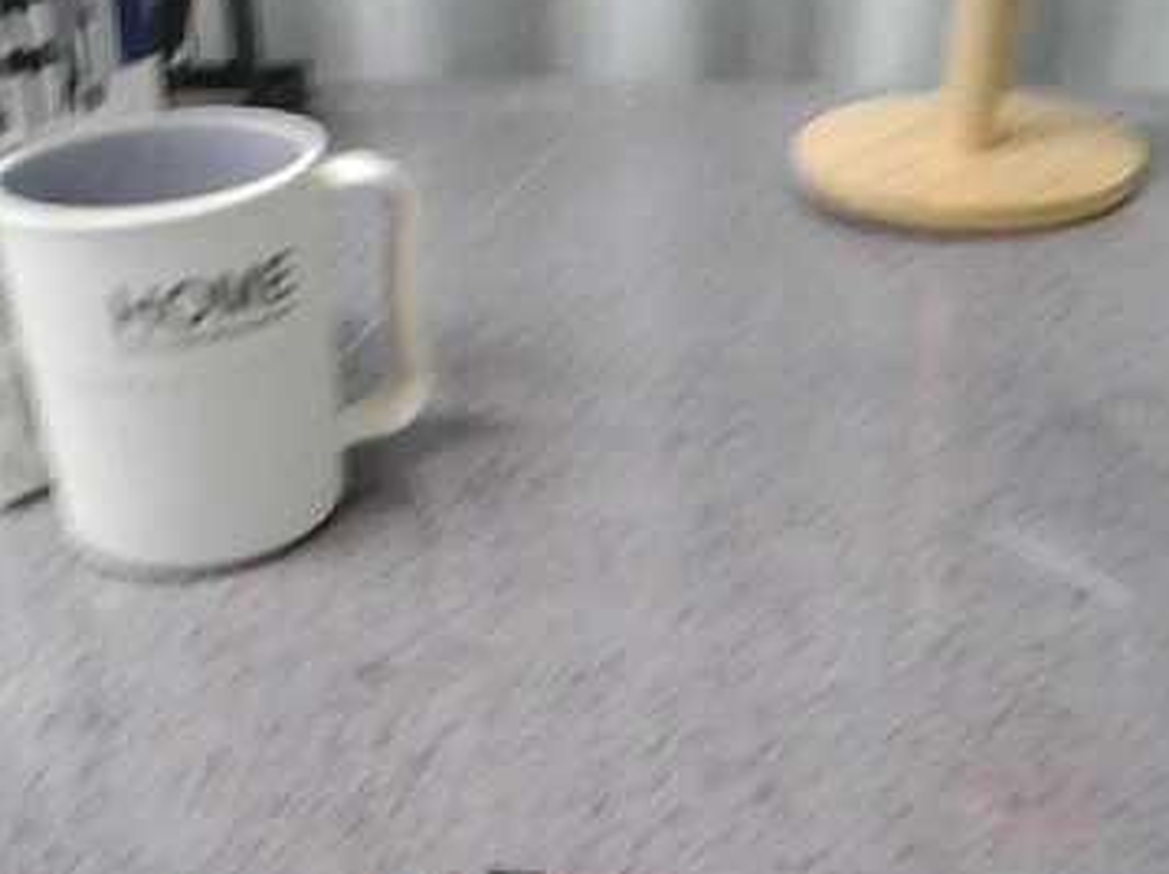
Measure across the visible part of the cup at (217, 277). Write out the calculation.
Actual size ~ 11.6 cm
Edge pixels: (174, 113), (287, 541)
Size in the image = sqrt((287 - 174)**2 + (541 - 113)**2) = 443 px
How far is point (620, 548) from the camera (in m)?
0.416
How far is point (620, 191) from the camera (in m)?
0.648
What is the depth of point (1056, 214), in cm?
57.5
